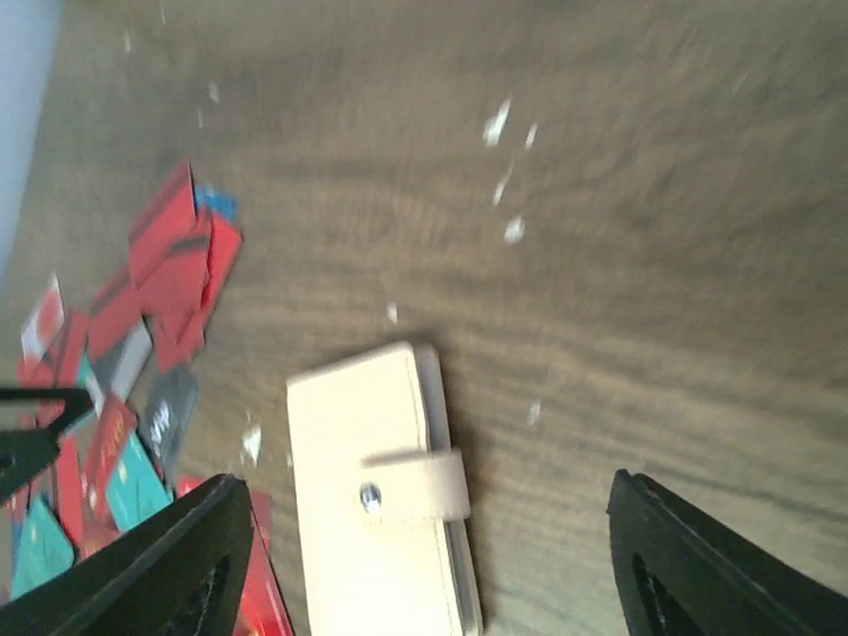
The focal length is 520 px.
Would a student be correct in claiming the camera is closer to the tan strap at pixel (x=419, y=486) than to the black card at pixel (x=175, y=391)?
Yes.
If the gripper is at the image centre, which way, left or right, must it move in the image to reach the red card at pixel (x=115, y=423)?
Left.
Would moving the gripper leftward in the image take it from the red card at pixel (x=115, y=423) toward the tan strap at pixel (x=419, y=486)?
No.
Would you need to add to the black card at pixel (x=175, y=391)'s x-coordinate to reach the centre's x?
Yes.
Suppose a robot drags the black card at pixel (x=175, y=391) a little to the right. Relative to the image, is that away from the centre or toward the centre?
Toward the centre.
